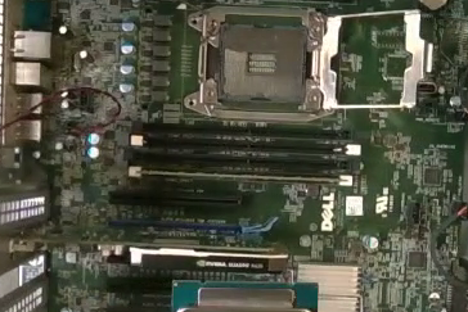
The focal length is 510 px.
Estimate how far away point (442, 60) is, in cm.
35.0
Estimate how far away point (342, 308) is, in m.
0.349
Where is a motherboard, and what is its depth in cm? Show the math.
Pixel: (260, 121)
Endpoints: (41, 156), (462, 156)
Apparent size = 462 - 41 = 421 px
Real size ≈ 29.2 cm
Distance from the camera = focal length · real size / apparent size = 510 · 29.2 / 421 = 35.4 cm
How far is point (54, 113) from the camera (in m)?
0.348
